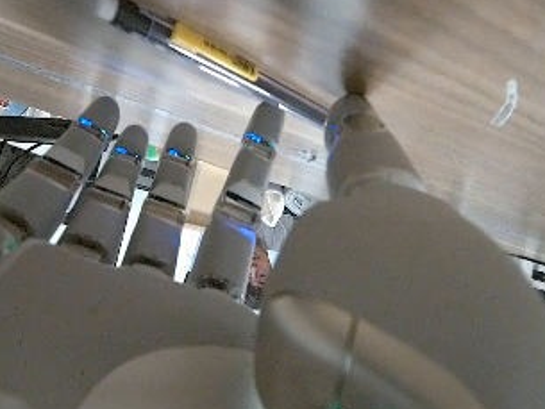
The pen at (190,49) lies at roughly 123 millimeters from the camera.
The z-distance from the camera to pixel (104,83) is 225 millimeters.
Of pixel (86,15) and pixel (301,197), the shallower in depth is pixel (86,15).
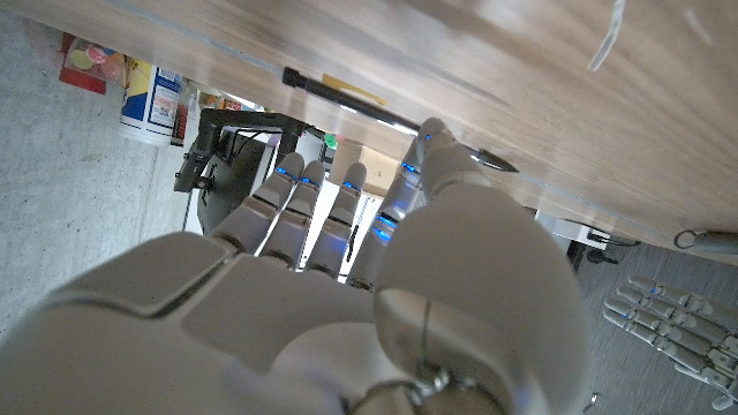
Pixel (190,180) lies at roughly 731 millimeters from the camera.
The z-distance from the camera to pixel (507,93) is 147 millimeters.
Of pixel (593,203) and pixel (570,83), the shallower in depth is pixel (570,83).
